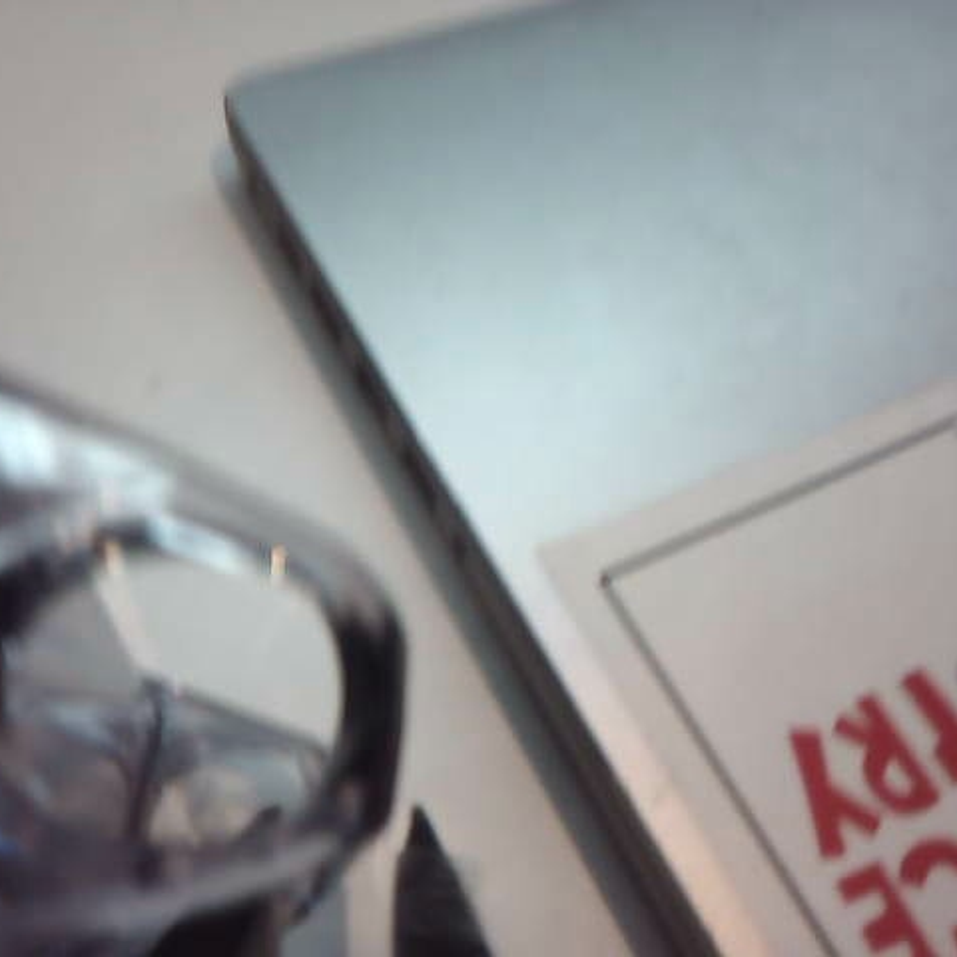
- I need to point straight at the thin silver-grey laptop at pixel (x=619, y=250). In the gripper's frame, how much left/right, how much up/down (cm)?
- right 4.5 cm, then up 3.2 cm
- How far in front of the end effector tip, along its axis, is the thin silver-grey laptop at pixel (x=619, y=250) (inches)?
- 4.6 in
